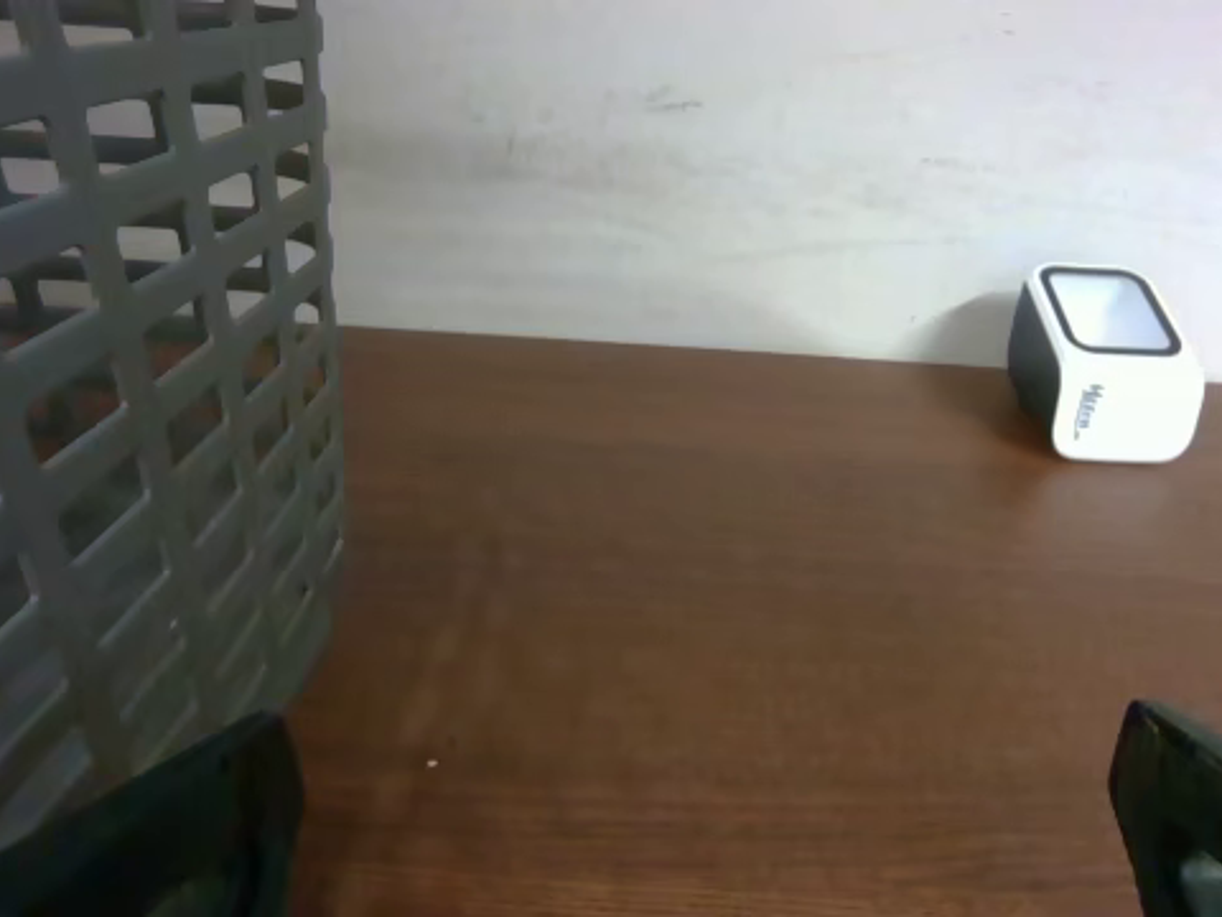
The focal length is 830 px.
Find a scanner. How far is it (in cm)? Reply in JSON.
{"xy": [1111, 370], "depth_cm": 48.8}
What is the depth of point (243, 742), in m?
0.09
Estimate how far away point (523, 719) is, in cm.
31.3
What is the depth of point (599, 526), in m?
0.42
